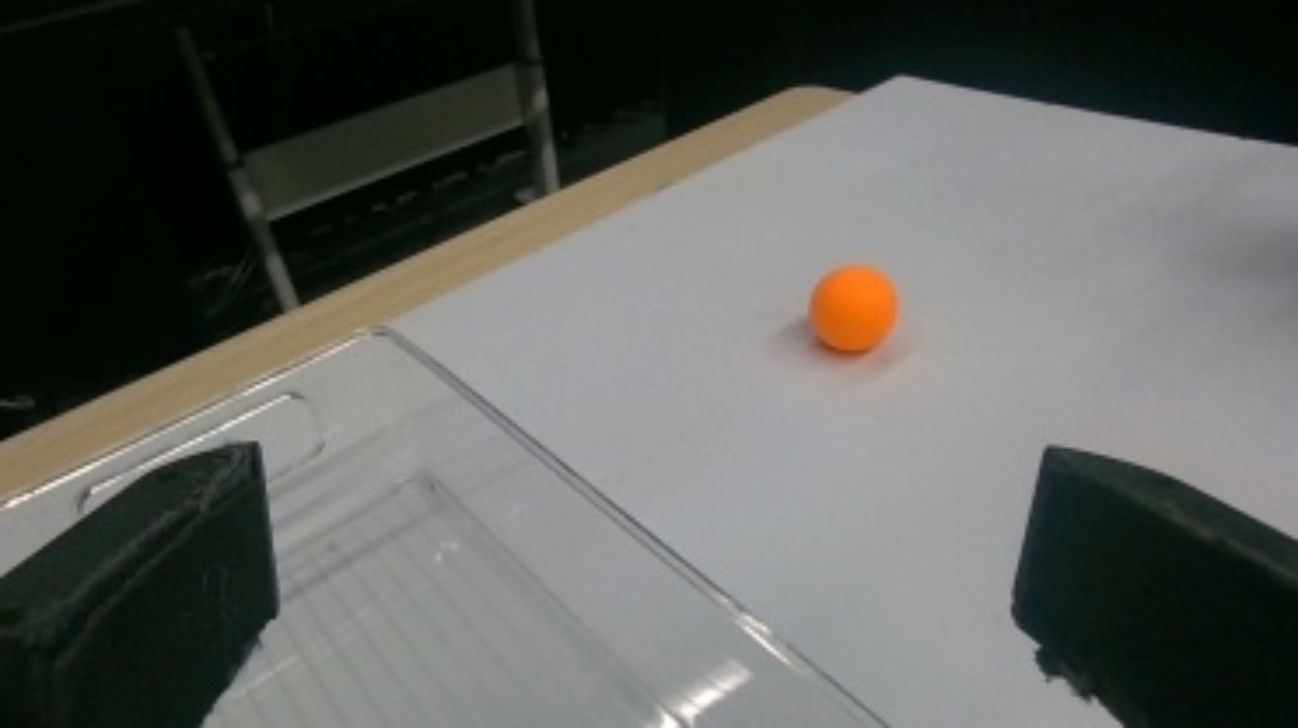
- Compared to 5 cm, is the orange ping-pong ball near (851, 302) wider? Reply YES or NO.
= NO
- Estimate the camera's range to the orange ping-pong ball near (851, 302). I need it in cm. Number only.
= 35.0
